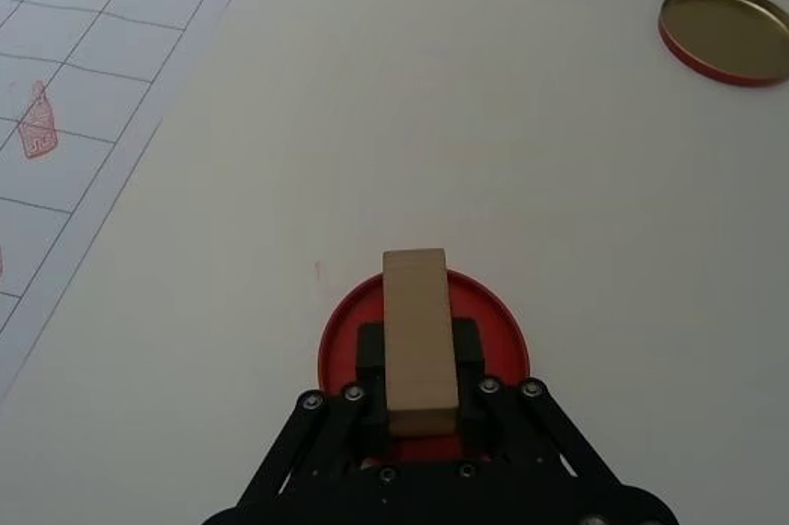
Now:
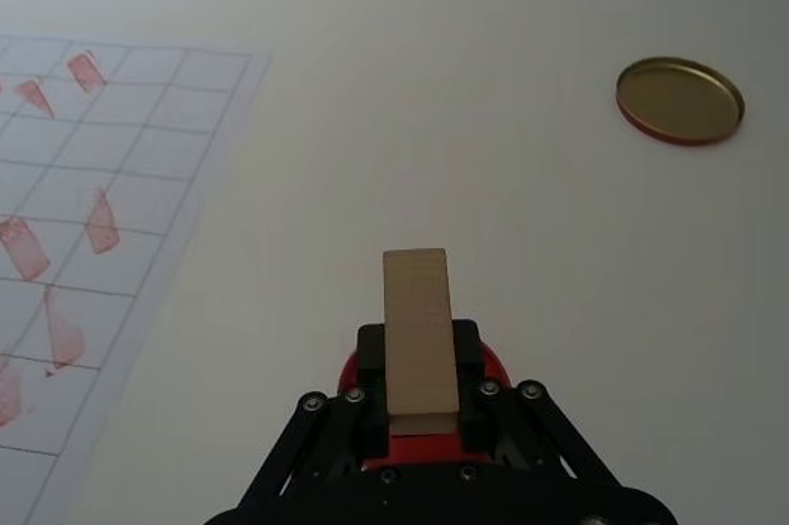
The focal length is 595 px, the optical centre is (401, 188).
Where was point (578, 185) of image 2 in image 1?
[610, 123]
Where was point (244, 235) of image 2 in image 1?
[210, 150]
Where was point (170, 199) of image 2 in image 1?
[124, 100]
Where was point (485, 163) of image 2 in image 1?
[502, 88]
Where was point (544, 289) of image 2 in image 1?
[562, 240]
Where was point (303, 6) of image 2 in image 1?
out of view
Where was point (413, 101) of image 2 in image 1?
[422, 10]
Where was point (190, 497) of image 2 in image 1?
[119, 458]
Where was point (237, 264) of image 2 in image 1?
[198, 183]
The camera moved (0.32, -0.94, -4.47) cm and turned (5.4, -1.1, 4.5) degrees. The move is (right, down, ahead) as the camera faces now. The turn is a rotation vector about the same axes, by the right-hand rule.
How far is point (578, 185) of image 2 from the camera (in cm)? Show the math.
Match in image 1: (610, 123)
Lens distortion: small
Without the rotation = (610, 123) rotated by (-5.4, 1.1, -4.5) degrees = (618, 162)
Disparity in x = 618 − 578 = 40 px
Pixels from centre = 618 − 401 = 217 px
Depth = (focal length × move right − pixels from centre × move ahead) / disparity = (595 × 0.32 − 217 × (-4.47)) / 40 = (190.4 − (-969.99)) / 40 = 1160.39 / 40 = 29.0 cm
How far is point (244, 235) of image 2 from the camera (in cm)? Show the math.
Match in image 1: (210, 150)
Lens distortion: small
Without the rotation = (210, 150) rotated by (-5.4, 1.1, -4.5) degrees = (222, 221)
Disparity in x = 222 − 244 = -22 px
Pixels from centre = 222 − 401 = -179 px
Depth = (focal length × move right − pixels from centre × move ahead) / disparity = (595 × 0.32 − (-179) × (-4.47)) / (-22) = (190.4 − 800.13) / (-22) = -609.73 / (-22) = 27.7 cm
